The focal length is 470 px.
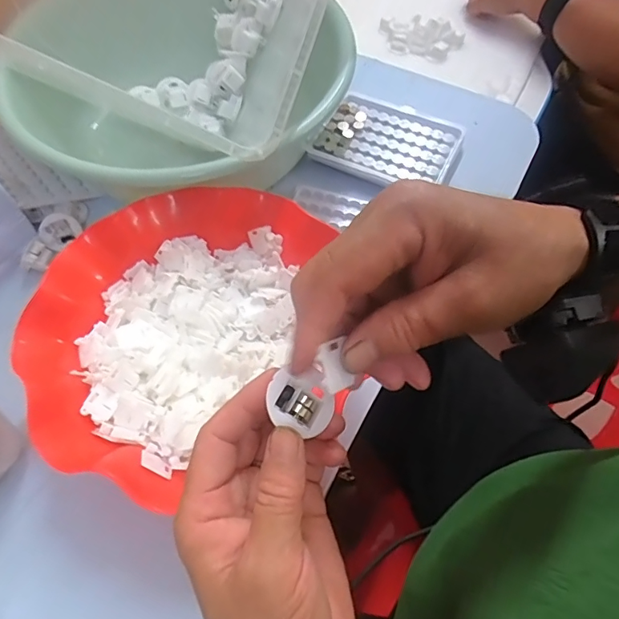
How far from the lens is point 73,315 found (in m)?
0.330

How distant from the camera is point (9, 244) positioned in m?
0.391

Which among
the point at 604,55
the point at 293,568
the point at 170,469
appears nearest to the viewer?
the point at 293,568

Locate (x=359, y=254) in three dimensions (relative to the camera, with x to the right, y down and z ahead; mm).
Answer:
(18, -20, 169)

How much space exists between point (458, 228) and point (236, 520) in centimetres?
15.0

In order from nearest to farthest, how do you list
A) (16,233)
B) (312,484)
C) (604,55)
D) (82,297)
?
1. (312,484)
2. (82,297)
3. (16,233)
4. (604,55)

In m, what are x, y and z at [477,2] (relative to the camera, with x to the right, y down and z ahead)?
(0.235, -0.430, 0.653)

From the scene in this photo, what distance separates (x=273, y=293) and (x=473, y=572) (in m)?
0.224

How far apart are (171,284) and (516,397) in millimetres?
293

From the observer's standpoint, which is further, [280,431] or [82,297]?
[82,297]

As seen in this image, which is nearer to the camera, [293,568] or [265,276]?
[293,568]

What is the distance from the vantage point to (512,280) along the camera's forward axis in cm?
17.1

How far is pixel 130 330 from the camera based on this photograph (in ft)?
1.070

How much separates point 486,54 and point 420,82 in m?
0.198

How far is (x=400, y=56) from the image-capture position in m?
0.626

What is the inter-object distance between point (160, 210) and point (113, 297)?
76 mm

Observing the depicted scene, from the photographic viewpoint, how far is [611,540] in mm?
209

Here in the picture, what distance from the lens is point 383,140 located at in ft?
1.499

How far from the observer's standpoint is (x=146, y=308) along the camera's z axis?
339 mm

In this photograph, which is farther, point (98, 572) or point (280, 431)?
point (98, 572)

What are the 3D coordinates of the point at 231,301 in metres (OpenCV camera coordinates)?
(-0.060, -0.007, 0.361)

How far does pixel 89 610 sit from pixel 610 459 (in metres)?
0.314

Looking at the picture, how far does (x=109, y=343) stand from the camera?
32.5 cm
